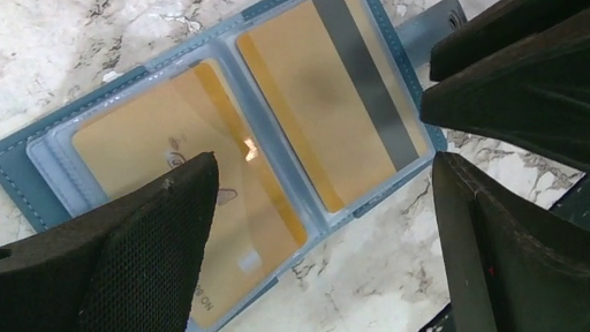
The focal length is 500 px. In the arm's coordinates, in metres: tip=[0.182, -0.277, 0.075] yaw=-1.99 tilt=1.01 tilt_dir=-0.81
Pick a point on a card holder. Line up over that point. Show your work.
Card holder: pixel (285, 93)
Spot straight below the gripper: (256, 150)
Offset right in the picture ≈ 0.012 m
Offset up in the picture ≈ 0.023 m
Picture right, in the arm's axes = (cos(yaw), sin(yaw)) = (cos(-1.99), sin(-1.99)) = (-0.407, -0.913)
Picture up, in the arm's axes = (-sin(yaw), cos(yaw)) = (0.913, -0.407)
Move = offset right * picture right + offset up * picture up = 0.012 * (-0.407, -0.913) + 0.023 * (0.913, -0.407) = (0.016, -0.020) m
Target = tip + move = (0.182, -0.277) + (0.016, -0.020) = (0.198, -0.297) m
Length of the move = sqrt(0.016^2 + (-0.020)^2) = 0.026 m
Lined up before moving (within 0.02 m)? 0.026 >= 0.02, so no
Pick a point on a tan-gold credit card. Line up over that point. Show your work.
Tan-gold credit card: pixel (328, 82)
Spot straight below the gripper: (256, 150)
Offset right in the picture ≈ 0.032 m
Offset up in the picture ≈ 0.027 m
Picture right, in the arm's axes = (cos(yaw), sin(yaw)) = (cos(-1.99), sin(-1.99)) = (-0.407, -0.913)
Picture up, in the arm's axes = (-sin(yaw), cos(yaw)) = (0.913, -0.407)
Move = offset right * picture right + offset up * picture up = 0.032 * (-0.407, -0.913) + 0.027 * (0.913, -0.407) = (0.012, -0.040) m
Target = tip + move = (0.182, -0.277) + (0.012, -0.040) = (0.194, -0.317) m
Length of the move = sqrt(0.012^2 + (-0.040)^2) = 0.042 m
Lined up before moving (within 0.02 m)? 0.042 >= 0.02, so no
